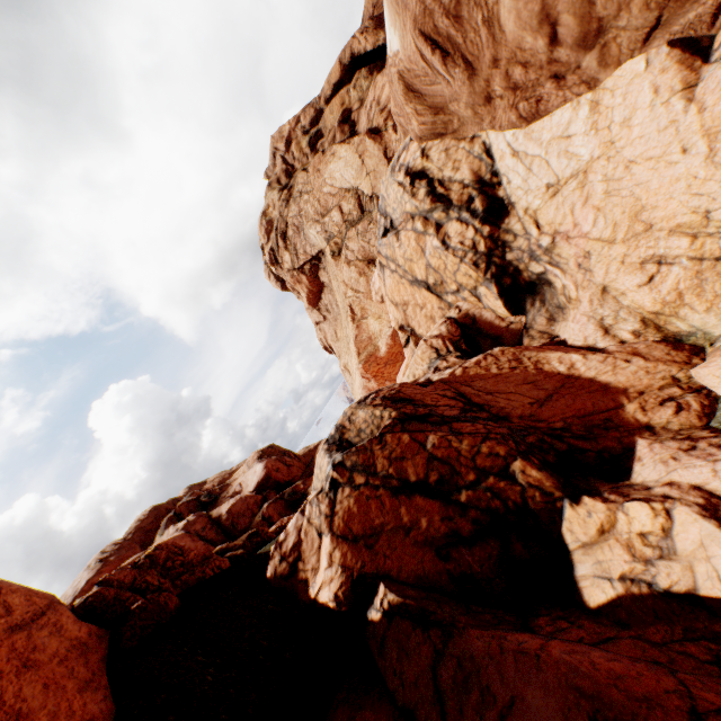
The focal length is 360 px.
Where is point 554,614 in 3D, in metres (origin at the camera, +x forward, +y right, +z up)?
(5.68, 3.06, -4.01)

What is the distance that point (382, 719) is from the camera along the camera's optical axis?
218 inches

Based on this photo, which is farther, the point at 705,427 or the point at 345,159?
the point at 345,159

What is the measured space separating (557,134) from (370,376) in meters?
20.4

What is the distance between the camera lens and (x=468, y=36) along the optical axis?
11.0 meters

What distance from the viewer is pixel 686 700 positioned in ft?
10.6

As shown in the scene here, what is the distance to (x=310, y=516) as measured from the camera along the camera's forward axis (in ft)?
27.7

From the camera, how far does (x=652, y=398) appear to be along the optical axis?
292 inches

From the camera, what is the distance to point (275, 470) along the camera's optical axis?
51.5m

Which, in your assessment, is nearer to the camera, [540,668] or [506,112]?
[540,668]

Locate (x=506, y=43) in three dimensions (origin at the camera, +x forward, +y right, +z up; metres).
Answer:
(10.35, 4.19, 9.11)

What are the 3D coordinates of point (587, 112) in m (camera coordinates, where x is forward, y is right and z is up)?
(10.19, 6.41, 7.02)

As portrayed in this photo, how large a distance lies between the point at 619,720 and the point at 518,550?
357 cm

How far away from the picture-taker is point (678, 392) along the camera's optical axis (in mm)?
7250

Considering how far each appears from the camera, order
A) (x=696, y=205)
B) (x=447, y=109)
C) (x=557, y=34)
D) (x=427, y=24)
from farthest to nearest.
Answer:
(x=447, y=109)
(x=427, y=24)
(x=557, y=34)
(x=696, y=205)

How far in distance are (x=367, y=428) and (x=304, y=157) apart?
110 feet

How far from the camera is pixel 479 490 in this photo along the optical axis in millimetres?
7305

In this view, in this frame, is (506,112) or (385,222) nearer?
(506,112)

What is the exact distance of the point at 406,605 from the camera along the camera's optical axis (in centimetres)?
615

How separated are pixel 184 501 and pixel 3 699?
50.3 metres

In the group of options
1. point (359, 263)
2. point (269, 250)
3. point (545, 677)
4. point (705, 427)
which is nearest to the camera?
point (545, 677)

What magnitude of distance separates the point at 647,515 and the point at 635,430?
7.01 ft

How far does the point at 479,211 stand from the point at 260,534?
13.4m
